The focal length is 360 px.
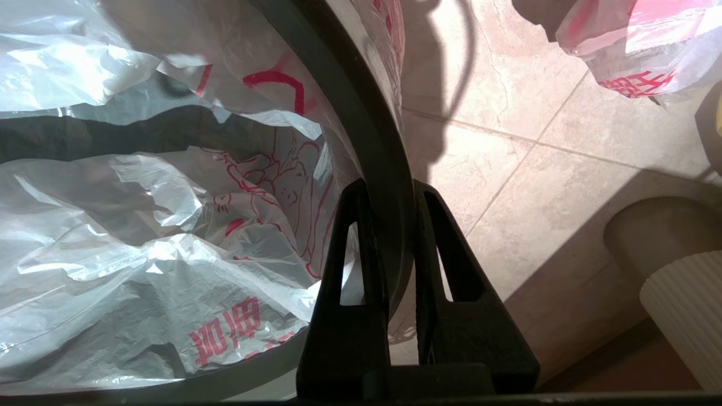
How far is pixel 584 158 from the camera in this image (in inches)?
18.46

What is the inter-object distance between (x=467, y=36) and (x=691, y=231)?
412 mm

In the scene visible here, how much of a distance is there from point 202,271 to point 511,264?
0.554m

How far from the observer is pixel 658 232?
0.493 m

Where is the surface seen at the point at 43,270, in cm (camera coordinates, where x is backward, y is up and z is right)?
(-19.1, -3.6, -16.5)

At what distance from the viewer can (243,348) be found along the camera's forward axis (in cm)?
19.5

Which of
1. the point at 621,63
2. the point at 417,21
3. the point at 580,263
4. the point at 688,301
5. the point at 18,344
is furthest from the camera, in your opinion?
the point at 580,263

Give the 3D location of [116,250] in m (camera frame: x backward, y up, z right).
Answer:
(-0.203, -0.027, -0.136)

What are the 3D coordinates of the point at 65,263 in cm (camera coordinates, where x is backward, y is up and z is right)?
(-19.5, -3.3, -15.7)

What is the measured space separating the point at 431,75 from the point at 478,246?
313 mm

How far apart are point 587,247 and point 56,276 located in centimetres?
68.4

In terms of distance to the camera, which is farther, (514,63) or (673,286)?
(673,286)

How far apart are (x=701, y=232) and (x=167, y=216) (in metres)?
0.625

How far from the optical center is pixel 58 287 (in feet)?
0.630

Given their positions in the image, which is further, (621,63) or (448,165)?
(448,165)

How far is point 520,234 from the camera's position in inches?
22.42

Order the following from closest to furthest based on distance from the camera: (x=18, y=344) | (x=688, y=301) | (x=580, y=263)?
(x=18, y=344), (x=688, y=301), (x=580, y=263)

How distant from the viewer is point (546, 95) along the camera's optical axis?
1.315 ft

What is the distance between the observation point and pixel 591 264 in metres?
0.646

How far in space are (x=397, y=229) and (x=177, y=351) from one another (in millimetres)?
152

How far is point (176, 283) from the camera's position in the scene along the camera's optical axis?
0.203 meters

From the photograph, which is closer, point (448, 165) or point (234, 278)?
point (234, 278)

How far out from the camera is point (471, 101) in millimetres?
400
